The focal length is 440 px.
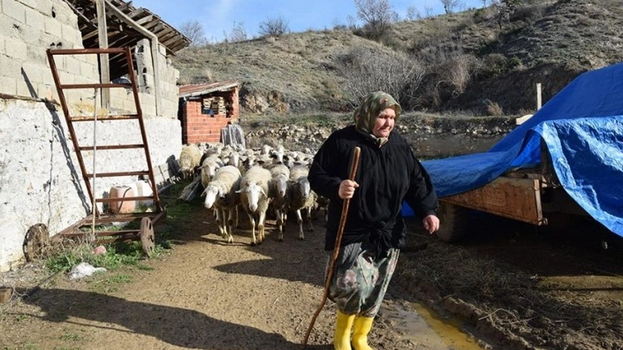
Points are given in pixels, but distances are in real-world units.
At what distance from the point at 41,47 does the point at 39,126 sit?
1.30 metres

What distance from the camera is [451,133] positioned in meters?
19.1

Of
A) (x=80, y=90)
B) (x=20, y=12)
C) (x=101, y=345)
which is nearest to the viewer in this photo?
(x=101, y=345)

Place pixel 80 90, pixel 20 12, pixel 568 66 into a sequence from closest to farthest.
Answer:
pixel 20 12 → pixel 80 90 → pixel 568 66

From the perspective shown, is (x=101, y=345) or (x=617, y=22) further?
(x=617, y=22)

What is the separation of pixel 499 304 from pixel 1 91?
5928 millimetres

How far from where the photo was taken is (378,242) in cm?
306

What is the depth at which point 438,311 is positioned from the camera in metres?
4.30

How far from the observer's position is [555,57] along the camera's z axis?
2486 centimetres

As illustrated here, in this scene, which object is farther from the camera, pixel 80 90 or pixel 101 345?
pixel 80 90

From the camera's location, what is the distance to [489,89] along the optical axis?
26566mm

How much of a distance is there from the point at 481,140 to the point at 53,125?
15948mm

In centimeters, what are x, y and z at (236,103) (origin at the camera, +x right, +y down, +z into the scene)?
(-352, -334, 2071)

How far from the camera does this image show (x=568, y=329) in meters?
3.61

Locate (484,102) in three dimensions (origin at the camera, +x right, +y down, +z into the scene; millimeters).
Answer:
(9810, -4080, 24900)

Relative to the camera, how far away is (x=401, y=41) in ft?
140

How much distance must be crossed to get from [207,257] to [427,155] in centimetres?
1403

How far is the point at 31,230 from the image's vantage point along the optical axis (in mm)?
5285

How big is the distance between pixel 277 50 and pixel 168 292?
3519 cm

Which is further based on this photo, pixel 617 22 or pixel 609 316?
pixel 617 22

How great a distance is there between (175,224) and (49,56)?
11.0ft

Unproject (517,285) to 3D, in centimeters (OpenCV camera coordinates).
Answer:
(216, 115, 461)

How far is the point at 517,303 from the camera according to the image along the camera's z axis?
4.17m
